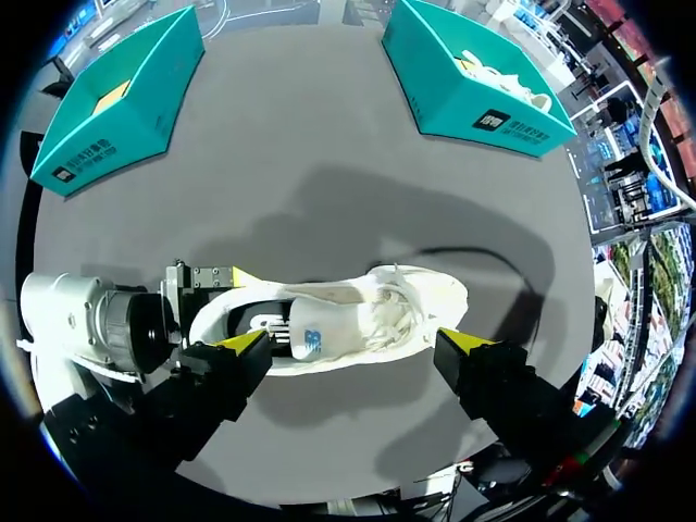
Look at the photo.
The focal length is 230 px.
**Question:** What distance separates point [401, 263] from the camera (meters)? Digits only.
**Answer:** 0.291

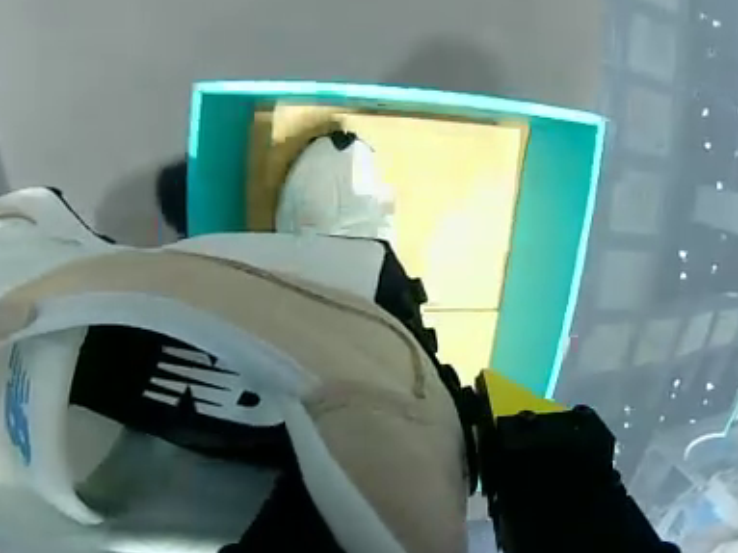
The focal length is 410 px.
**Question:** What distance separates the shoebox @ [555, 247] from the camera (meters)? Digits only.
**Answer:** 0.325

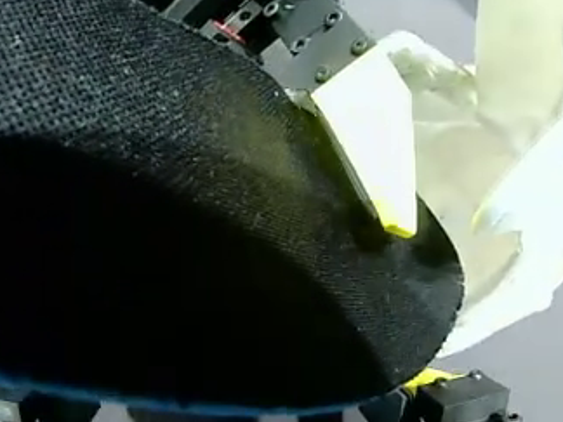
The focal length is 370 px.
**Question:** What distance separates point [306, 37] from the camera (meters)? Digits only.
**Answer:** 0.098

